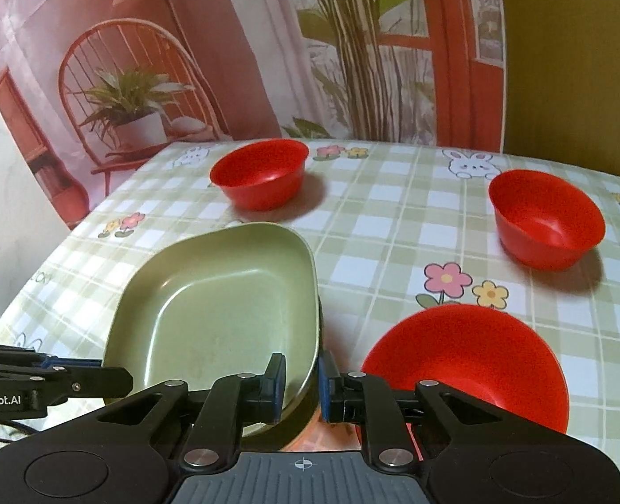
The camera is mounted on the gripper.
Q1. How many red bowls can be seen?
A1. There are three red bowls.

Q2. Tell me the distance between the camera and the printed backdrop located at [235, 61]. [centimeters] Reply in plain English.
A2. The distance from the camera to the printed backdrop located at [235, 61] is 51.0cm.

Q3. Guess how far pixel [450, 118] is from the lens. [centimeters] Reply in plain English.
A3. Pixel [450, 118] lies at roughly 45.9cm from the camera.

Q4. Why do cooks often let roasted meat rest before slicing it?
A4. Resting helps the meat keep more of its juices when it is cut.

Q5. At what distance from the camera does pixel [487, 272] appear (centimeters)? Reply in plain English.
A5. Looking through the camera, pixel [487, 272] is about 26.5cm away.

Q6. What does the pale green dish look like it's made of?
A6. It looks like it's made of plastic.

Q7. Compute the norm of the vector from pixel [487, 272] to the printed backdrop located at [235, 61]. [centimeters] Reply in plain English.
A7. From pixel [487, 272] to the printed backdrop located at [235, 61] it is 51.6cm.

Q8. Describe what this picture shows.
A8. A black gripper reaches toward a pale green dish on a checkered tablecloth, with red bowls around it and a printed scene behind the table.

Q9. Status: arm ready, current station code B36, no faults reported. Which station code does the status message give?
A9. Station code B36.

